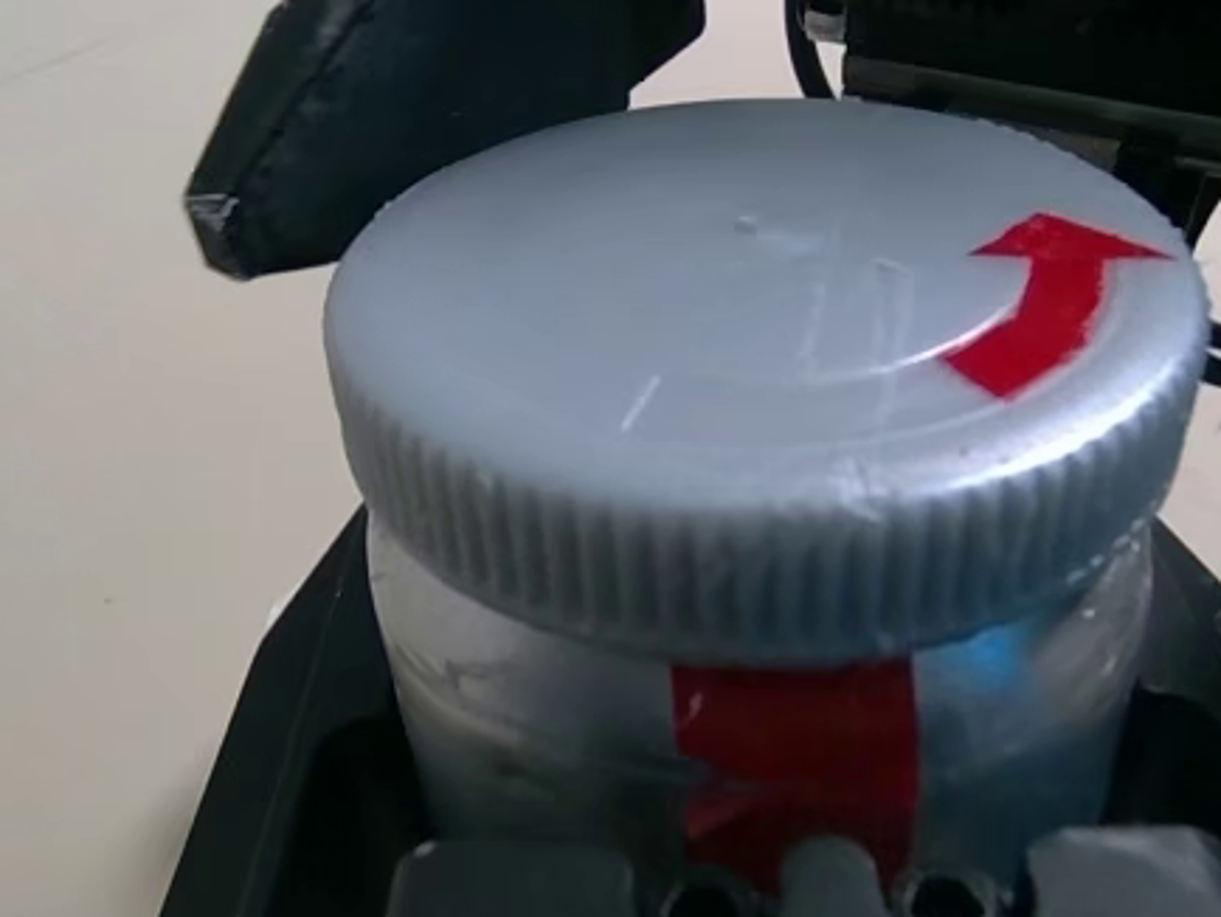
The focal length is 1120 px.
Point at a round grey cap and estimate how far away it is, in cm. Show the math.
Position in the image: (730, 381)
Edge pixels: (333, 382), (1197, 382)
Size in the image = 1197 - 333 = 864 px
Physical size ~ 5.4 cm
Depth = focal length * physical size / size in the image = 1120 * 5.4 / 864 = 7.0 cm
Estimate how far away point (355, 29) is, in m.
0.10
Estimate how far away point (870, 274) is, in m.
0.07
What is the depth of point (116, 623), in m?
0.26
